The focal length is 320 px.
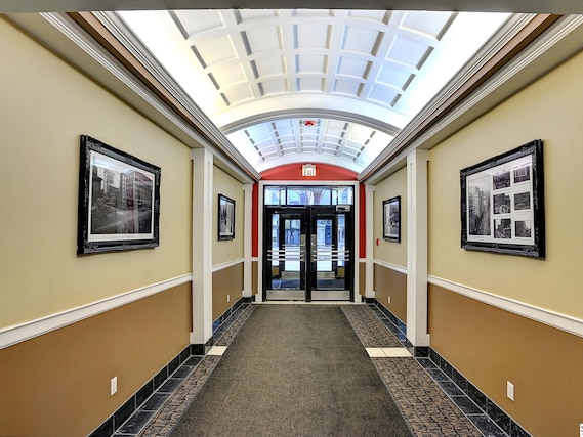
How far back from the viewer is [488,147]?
2.74m

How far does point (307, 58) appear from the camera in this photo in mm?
3642

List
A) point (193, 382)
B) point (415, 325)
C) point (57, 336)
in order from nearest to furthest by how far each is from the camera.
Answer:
1. point (57, 336)
2. point (193, 382)
3. point (415, 325)

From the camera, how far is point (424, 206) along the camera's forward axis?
158 inches

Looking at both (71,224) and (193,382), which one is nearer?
(71,224)

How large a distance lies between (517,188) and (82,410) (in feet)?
11.1

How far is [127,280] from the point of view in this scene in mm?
2751

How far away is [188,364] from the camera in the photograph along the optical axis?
3.84 meters

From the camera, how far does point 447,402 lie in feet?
9.45

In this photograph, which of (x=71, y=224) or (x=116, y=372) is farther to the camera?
(x=116, y=372)

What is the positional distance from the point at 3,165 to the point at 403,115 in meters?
4.14

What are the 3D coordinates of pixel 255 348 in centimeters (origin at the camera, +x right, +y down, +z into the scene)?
(-47, 174, 431)

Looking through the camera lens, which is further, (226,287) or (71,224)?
(226,287)

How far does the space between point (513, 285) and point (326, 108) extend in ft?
10.4

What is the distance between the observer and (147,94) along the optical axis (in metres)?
2.70

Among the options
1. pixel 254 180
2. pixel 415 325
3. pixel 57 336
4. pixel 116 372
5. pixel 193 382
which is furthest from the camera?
pixel 254 180

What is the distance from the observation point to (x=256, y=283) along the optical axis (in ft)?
24.4

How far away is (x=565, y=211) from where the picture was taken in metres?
1.91

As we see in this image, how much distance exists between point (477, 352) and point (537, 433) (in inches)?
31.4

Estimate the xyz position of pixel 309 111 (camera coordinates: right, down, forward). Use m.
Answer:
(0.27, -1.53, 4.57)

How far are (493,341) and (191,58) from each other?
383 centimetres

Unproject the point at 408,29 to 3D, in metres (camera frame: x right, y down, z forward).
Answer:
(1.08, -1.75, 2.93)

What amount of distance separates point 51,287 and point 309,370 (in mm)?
2645
